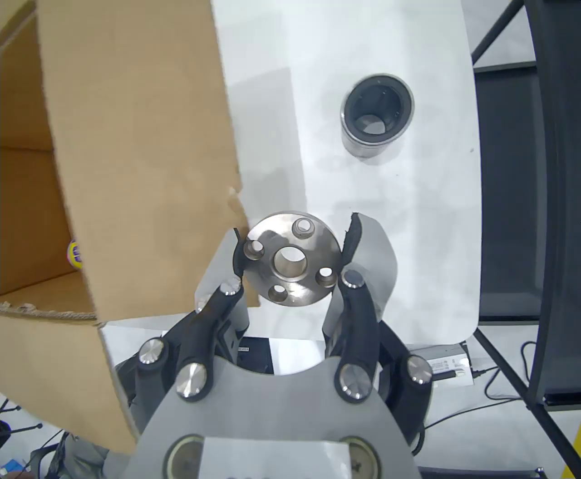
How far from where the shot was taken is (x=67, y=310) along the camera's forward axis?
0.553 ft

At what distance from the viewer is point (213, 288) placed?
9.2cm

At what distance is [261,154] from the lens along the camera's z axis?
0.258 m

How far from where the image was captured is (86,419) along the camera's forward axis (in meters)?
0.165

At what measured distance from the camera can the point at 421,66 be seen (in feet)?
0.641

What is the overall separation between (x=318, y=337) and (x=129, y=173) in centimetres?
26.8

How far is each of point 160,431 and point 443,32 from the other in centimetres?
32.7

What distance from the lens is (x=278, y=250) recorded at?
11.7 centimetres

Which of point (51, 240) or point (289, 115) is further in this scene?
point (51, 240)

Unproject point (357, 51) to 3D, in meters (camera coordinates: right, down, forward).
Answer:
(0.075, -0.182, 0.209)

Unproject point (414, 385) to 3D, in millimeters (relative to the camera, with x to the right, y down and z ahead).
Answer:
(39, 46, 62)

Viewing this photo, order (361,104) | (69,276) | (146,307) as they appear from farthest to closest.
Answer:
1. (69,276)
2. (361,104)
3. (146,307)

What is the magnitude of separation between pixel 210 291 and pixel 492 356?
77.6 cm

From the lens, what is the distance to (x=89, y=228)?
5.28 inches

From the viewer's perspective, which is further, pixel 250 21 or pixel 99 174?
pixel 250 21

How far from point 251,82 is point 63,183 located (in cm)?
21.0

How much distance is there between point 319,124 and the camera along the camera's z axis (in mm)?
233

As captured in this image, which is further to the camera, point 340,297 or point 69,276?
point 69,276

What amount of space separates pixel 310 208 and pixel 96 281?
20.2 centimetres

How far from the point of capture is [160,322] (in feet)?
1.156

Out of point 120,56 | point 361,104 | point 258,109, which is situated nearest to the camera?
point 120,56

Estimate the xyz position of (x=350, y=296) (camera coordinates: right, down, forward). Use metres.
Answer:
(0.024, 0.024, 0.078)

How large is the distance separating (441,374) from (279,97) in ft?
3.252
